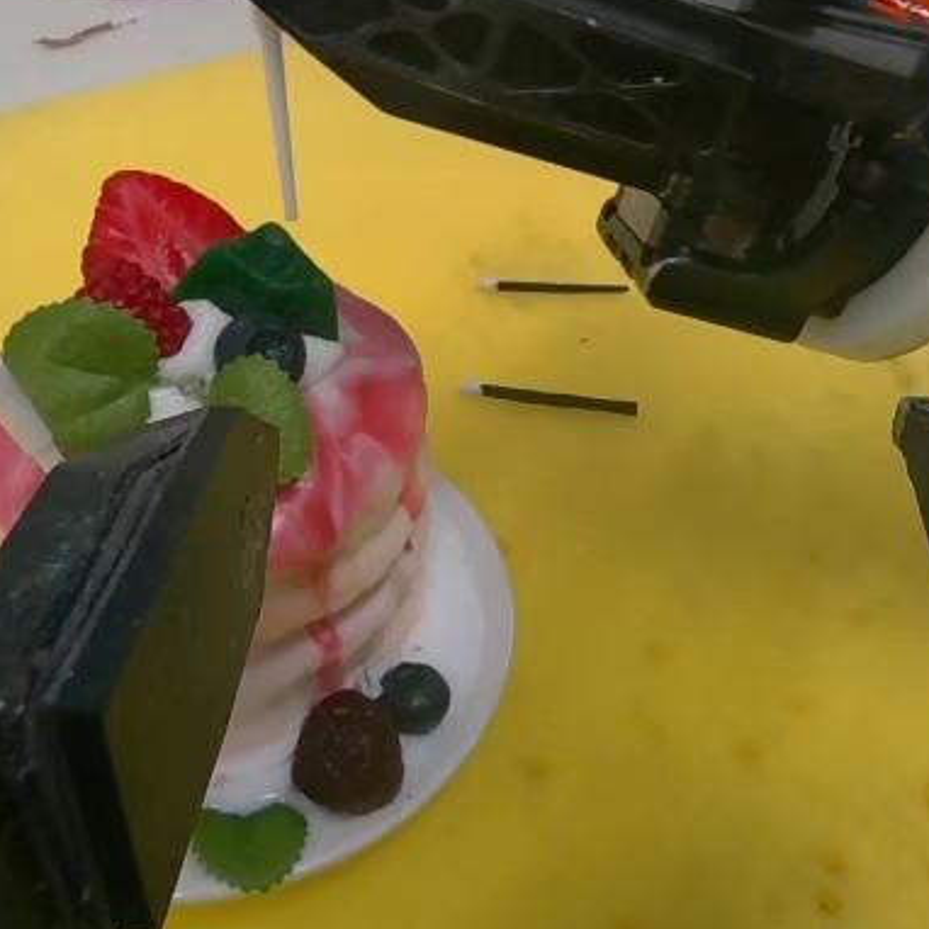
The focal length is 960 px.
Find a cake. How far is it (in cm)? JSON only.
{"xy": [237, 307], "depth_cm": 15.3}
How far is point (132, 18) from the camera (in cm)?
57.2
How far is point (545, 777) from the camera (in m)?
0.184
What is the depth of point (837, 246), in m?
0.139
